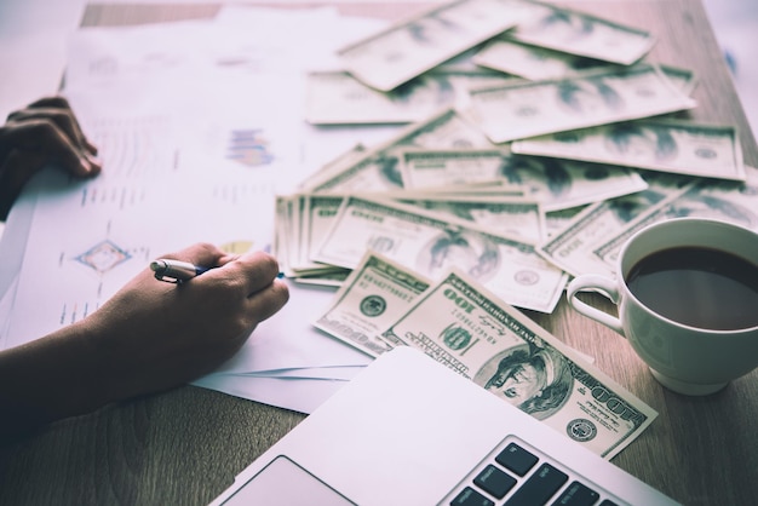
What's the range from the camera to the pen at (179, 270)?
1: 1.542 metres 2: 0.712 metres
2
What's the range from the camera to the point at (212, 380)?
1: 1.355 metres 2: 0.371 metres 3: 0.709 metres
3
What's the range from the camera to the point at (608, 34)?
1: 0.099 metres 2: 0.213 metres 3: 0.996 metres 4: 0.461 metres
3
